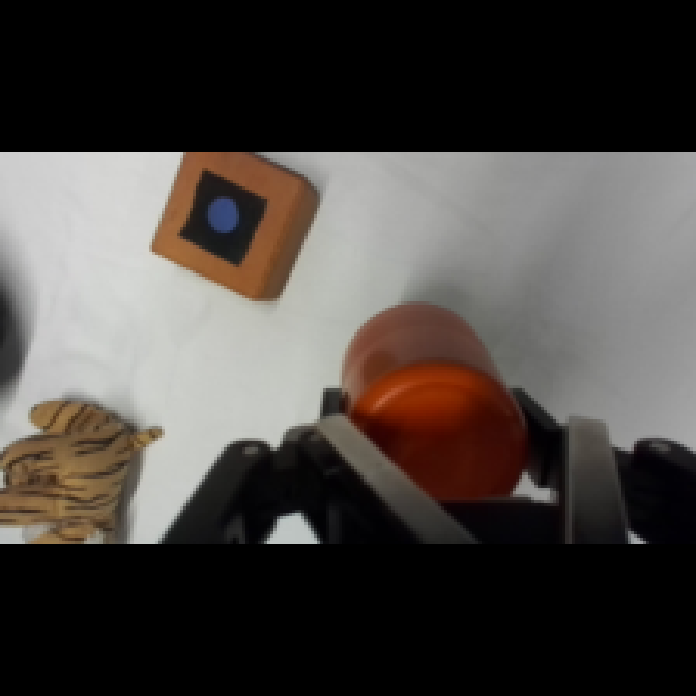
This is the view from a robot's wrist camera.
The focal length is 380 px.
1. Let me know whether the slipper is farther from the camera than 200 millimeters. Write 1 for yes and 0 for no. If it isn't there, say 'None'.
None
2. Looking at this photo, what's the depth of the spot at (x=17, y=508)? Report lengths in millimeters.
I'd say 258 millimeters.
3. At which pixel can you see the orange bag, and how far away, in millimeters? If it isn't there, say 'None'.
None
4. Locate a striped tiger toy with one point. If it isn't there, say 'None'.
(x=63, y=467)
